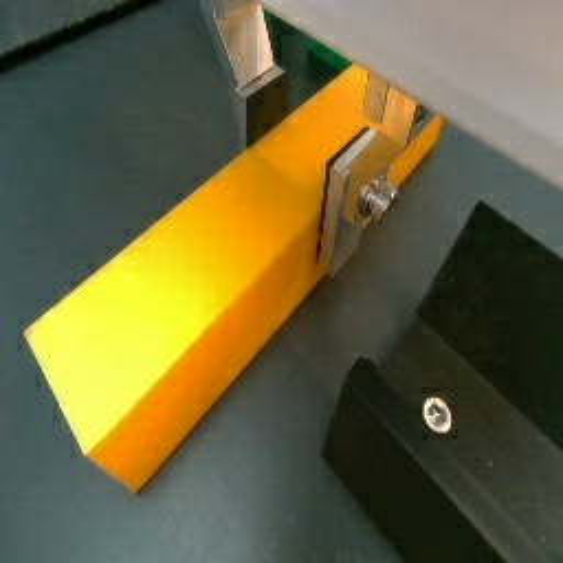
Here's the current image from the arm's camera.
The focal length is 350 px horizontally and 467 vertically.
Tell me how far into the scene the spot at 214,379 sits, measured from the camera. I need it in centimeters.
11.7 cm

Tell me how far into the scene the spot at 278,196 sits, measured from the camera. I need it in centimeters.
12.3 cm

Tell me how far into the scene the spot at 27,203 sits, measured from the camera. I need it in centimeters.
17.5 cm

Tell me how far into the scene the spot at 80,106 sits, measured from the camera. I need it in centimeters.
21.3 cm

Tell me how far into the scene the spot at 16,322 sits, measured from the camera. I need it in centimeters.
14.4 cm

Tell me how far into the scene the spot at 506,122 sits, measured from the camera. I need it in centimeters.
4.9 cm

